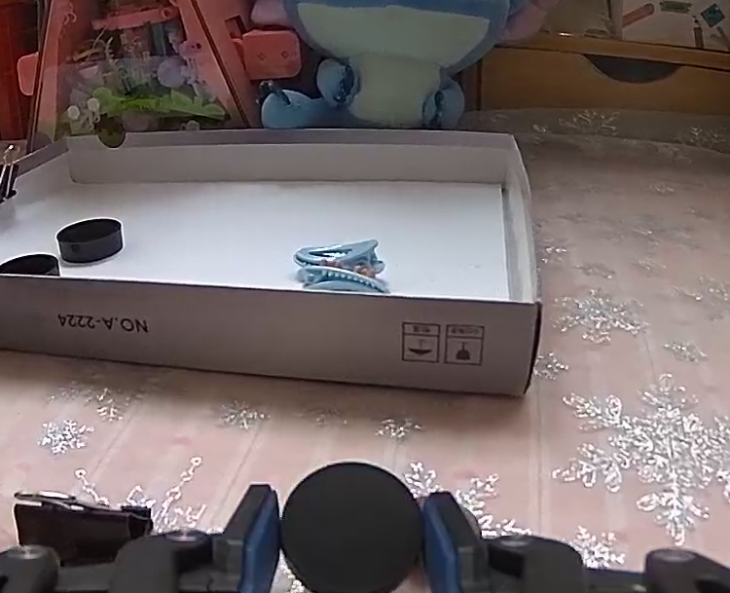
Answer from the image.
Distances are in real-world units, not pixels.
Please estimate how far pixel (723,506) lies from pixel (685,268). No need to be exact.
17 cm

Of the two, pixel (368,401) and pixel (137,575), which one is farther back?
pixel (368,401)

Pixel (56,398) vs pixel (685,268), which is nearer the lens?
pixel (56,398)

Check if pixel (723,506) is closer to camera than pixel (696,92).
yes

